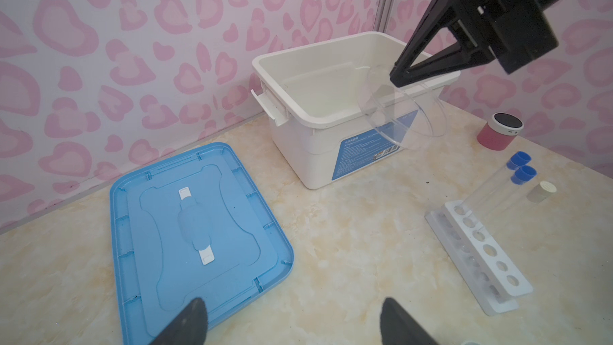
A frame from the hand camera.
How big is the sideways gap from the hand to the blue lid at (201,242), and which way?
a) left: 14.5 cm b) right: 14.5 cm

a

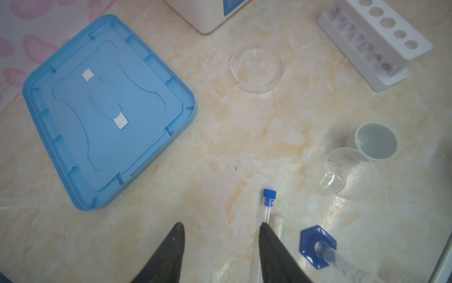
How big is the sideways gap from the hand to the petri dish at (258,64), and which way?
a) right: 7.1 cm b) left: 7.1 cm

a

